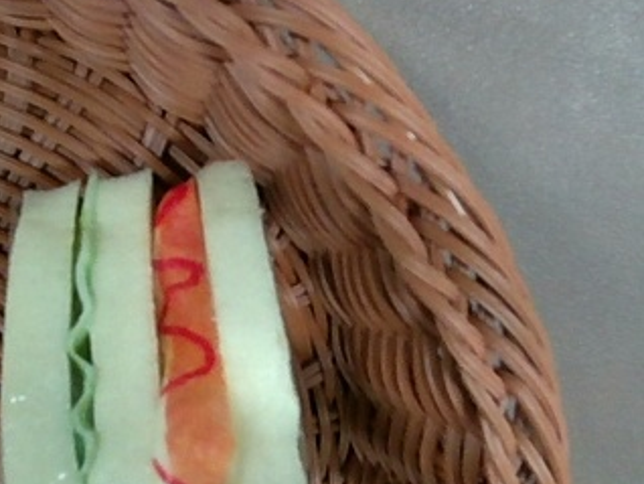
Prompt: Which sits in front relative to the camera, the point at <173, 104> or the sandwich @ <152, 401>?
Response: The sandwich @ <152, 401> is closest.

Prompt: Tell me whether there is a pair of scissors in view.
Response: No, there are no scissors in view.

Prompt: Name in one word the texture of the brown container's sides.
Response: Woven

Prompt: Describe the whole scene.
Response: A brown wicker basket sits on a plain grey surface. Inside it, at the lower left, is what looks like a toy sandwich, with pale slices around a wavy green layer and an orange piece marked with red squiggles.

